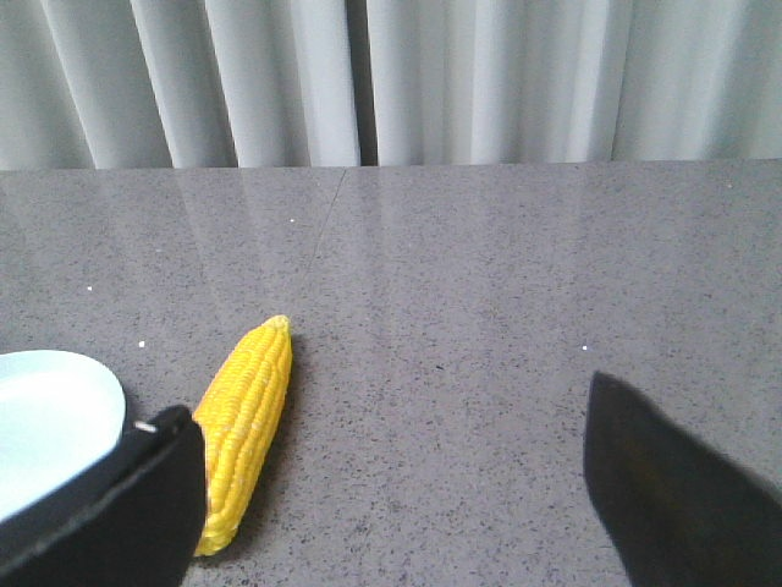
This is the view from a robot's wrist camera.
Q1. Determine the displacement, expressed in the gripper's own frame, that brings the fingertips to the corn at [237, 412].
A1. The gripper should go 8.8 cm left, 11.8 cm down and 19.2 cm forward.

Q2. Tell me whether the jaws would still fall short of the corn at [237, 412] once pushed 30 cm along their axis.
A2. No

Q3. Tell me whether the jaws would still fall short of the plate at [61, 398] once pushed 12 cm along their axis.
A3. Yes

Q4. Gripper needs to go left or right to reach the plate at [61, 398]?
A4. That's left.

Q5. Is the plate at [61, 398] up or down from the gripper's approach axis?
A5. The gripper should go down.

